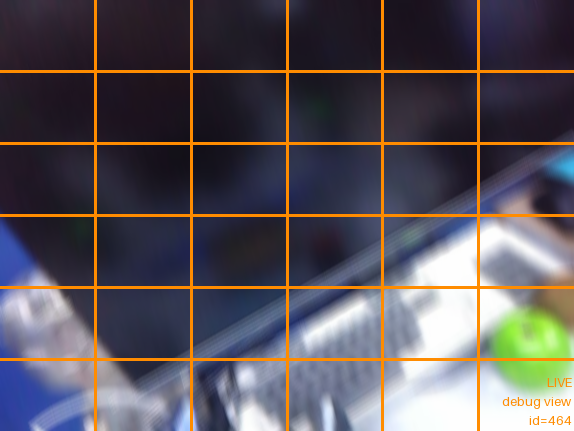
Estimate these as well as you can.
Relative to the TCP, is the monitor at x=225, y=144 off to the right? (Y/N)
N
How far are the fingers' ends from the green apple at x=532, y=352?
about 420 mm
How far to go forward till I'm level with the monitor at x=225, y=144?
about 250 mm
